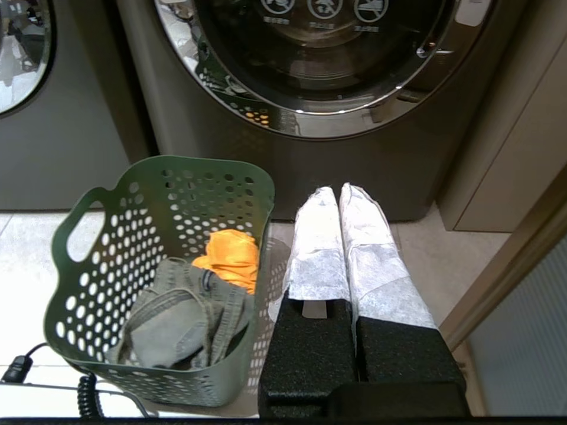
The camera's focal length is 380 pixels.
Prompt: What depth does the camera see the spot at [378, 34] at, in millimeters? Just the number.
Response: 625

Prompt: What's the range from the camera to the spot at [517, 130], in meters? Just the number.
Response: 0.742

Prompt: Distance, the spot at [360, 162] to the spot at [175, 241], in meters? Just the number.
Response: 0.442

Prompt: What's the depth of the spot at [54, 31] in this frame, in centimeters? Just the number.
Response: 67.1

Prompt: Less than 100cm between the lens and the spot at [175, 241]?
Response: yes

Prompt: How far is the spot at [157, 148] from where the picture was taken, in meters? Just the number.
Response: 0.922

